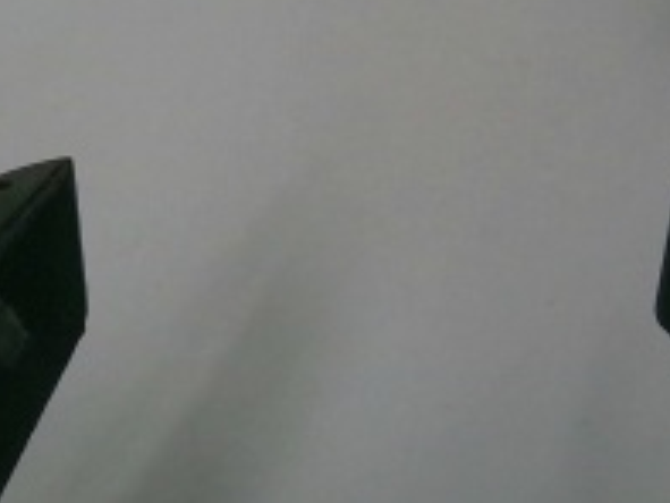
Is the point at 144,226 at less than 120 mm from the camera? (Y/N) N.
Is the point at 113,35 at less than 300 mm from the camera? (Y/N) Y.
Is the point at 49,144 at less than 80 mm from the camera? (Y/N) N.
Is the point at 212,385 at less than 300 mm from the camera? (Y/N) Y.
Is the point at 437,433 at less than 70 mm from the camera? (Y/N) N.
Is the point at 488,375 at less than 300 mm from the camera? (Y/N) Y.
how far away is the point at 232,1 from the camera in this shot About 214 mm.
